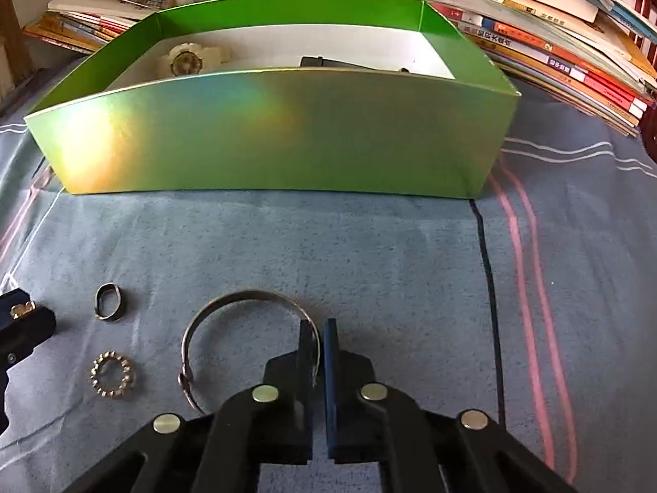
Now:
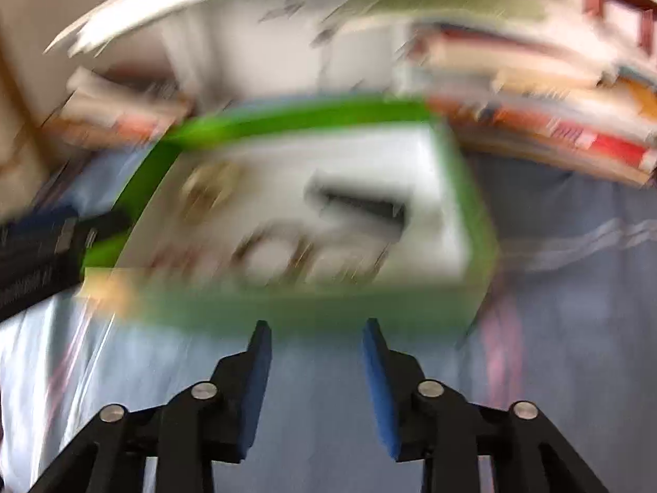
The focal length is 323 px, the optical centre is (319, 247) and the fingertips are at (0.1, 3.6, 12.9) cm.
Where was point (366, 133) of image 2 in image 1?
[361, 26]
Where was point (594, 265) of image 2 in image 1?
[593, 170]
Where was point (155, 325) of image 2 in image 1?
[112, 191]
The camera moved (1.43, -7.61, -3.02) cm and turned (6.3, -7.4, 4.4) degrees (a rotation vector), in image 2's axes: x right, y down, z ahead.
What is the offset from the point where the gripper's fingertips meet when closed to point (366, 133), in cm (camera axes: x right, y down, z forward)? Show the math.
In image 1: (361, 26)
Lens distortion: too large to triangulate
Depth by eye ≈ 31.1 cm
Right of the camera ≈ 4.8 cm
Down from the camera ≈ -11.6 cm
From the fingertips = (right, down, depth) - fingertips = (4.8, -11.6, 31.1) - (0.1, 3.6, 12.9) = (4.7, -15.2, 18.2) cm
Between the fingers? no
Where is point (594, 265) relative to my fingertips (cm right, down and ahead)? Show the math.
In image 1: (593, 170)
Lens distortion: too large to triangulate
Depth by eye ≈ 19.2 cm
Right of the camera ≈ 22.6 cm
Down from the camera ≈ 1.4 cm
From the fingertips = (right, down, depth) - fingertips = (22.6, 1.4, 19.2) - (0.1, 3.6, 12.9) = (22.5, -2.2, 6.3) cm
Between the fingers? no
